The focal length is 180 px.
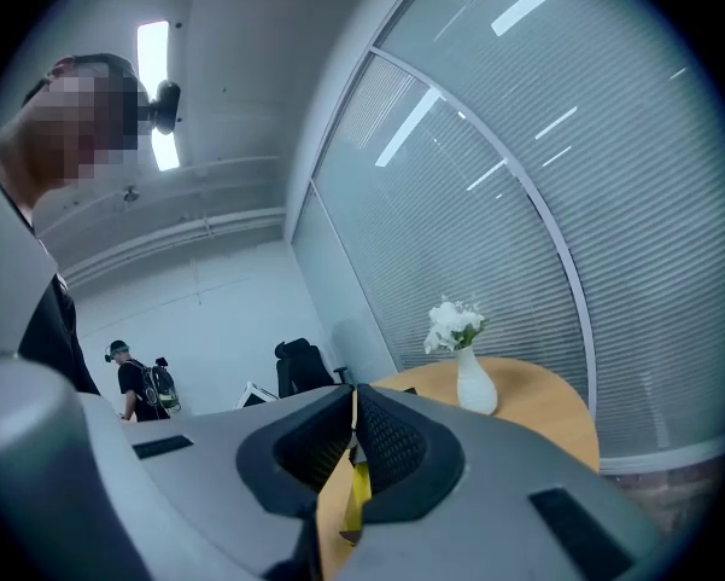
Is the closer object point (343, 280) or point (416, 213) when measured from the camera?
point (416, 213)

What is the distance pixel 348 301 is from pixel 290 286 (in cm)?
110.9

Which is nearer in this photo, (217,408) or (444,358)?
(444,358)

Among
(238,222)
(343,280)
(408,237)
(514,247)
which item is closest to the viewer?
(514,247)

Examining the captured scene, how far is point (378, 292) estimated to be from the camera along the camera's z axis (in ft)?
3.898

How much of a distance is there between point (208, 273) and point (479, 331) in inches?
106.67

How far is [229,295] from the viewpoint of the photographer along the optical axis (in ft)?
6.326

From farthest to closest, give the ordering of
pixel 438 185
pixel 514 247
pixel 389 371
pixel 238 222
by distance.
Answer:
1. pixel 238 222
2. pixel 389 371
3. pixel 438 185
4. pixel 514 247

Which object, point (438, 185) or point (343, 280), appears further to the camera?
point (343, 280)

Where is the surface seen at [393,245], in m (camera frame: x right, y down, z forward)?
(0.171, -0.243, 0.974)

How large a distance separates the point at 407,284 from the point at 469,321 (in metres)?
0.619

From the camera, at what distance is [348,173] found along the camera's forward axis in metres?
1.081

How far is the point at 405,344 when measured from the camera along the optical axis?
1.104 m

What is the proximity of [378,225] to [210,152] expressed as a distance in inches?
94.90

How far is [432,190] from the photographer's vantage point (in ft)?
2.322

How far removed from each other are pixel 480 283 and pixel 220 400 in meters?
2.575

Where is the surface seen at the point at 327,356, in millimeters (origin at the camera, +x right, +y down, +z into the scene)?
(-436, 834, 2180)

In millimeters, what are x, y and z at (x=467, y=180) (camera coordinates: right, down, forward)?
(398, -415, 582)

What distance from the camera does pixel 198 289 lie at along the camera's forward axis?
70.14 inches

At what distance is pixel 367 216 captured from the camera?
1.066 m

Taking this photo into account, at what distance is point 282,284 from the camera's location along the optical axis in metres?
2.233

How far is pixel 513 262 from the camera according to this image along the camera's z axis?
544 millimetres

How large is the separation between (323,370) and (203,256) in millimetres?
2168
